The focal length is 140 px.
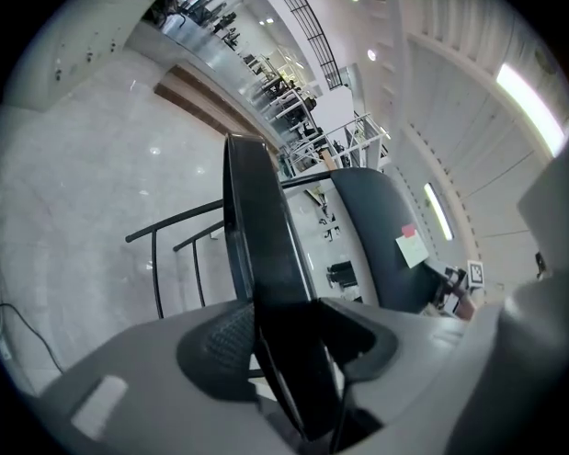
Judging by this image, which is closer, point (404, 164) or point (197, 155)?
point (197, 155)

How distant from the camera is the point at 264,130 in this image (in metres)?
1.780

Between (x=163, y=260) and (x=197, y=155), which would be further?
(x=197, y=155)

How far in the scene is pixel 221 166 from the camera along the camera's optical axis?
3.513ft

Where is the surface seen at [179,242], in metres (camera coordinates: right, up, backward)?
(-0.526, -0.071, -0.603)

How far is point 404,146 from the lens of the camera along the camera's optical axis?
2.555 meters

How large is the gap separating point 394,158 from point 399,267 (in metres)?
4.618

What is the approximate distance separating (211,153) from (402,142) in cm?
409.1

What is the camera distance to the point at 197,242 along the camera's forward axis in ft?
2.260

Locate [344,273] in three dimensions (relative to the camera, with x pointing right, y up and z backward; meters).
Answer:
(1.148, -0.885, -2.465)

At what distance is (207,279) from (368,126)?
324.8cm

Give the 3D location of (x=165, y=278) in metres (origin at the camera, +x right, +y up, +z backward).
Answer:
(-0.522, -0.223, -0.482)

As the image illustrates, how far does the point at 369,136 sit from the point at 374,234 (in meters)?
3.025

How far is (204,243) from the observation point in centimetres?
73.0

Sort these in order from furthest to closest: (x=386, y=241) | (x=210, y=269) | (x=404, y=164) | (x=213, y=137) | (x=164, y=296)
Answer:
(x=404, y=164) → (x=213, y=137) → (x=210, y=269) → (x=164, y=296) → (x=386, y=241)

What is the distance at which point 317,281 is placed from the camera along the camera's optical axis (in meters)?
2.003

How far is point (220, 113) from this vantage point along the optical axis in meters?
1.133

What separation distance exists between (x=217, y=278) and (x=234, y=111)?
1709mm

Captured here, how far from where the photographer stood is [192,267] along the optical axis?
24.22 inches

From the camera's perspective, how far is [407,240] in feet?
0.883

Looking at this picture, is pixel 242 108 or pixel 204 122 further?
pixel 242 108

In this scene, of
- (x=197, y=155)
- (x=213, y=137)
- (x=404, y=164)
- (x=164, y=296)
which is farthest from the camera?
(x=404, y=164)

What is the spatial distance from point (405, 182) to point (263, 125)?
14.114ft
